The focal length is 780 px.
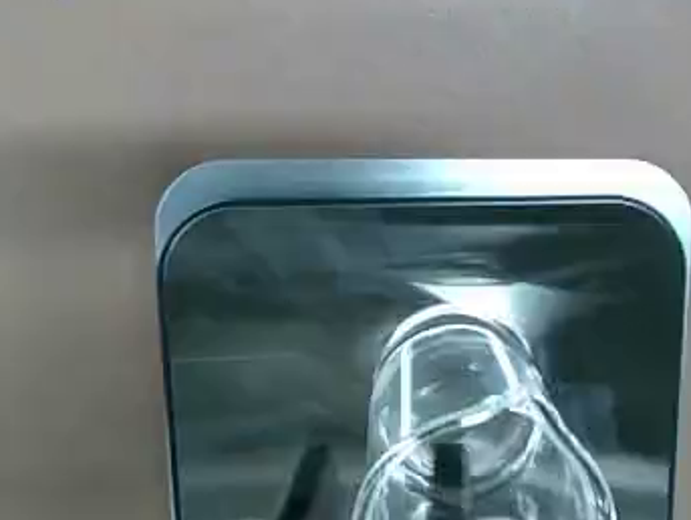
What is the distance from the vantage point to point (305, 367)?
0.730ft

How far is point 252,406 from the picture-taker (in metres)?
0.226

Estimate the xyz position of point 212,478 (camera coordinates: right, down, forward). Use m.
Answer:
(-0.037, 0.062, 0.231)

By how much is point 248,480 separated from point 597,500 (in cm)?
9.8

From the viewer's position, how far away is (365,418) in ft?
0.734

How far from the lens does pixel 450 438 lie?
0.684ft

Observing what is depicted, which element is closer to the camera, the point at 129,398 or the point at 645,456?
the point at 645,456

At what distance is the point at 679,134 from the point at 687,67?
0.76 inches

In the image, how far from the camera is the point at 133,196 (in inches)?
9.14

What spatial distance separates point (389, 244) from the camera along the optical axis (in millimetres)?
213

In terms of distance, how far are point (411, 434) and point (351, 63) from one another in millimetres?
104

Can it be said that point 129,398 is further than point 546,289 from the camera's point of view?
Yes

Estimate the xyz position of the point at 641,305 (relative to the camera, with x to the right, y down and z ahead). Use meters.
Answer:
(0.083, 0.013, 0.212)

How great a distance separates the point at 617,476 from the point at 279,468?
0.097 metres

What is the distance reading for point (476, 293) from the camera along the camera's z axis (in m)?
0.213

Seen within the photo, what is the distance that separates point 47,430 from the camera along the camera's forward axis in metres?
0.251

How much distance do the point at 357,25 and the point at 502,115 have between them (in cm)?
4.9

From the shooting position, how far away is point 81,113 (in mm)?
228

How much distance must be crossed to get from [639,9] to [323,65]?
0.092 meters

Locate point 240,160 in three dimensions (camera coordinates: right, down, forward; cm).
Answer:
(-2.9, -2.8, 22.3)

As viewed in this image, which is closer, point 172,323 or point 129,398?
point 172,323
